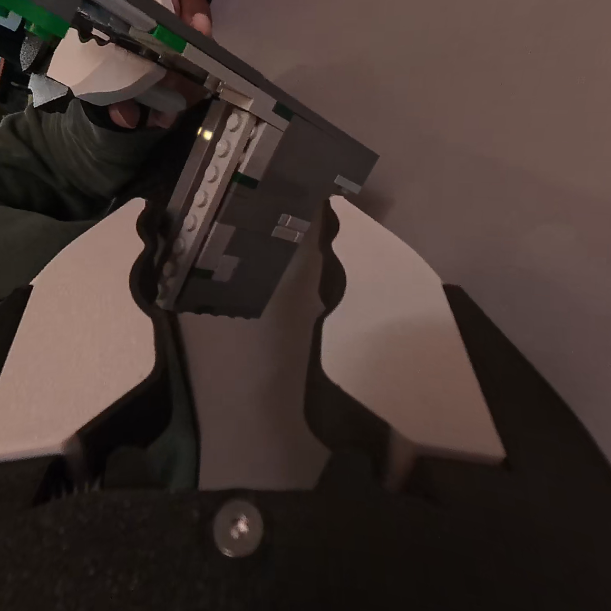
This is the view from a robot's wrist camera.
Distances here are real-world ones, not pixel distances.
[INFO] Euclidean pixel column 240, row 9–pixel column 145, row 35: 27 centimetres
[INFO] farther from camera (pixel column 240, row 9 vs pixel column 285, row 190): Pixel column 240, row 9
[INFO] far object pixel column 546, row 22 vs pixel column 145, row 35: Pixel column 546, row 22
[INFO] pixel column 467, row 255 depth (from camera): 18 centimetres
[INFO] spatial distance pixel column 546, row 22 to pixel column 285, row 190: 12 centimetres
